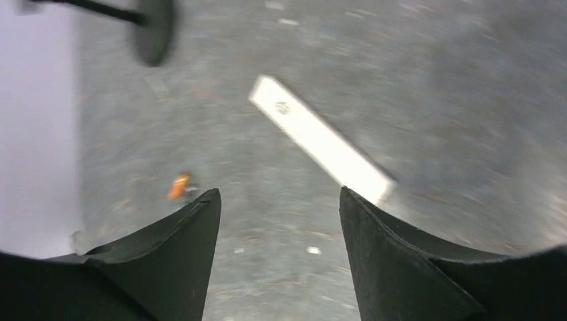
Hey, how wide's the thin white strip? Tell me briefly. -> 31 mm
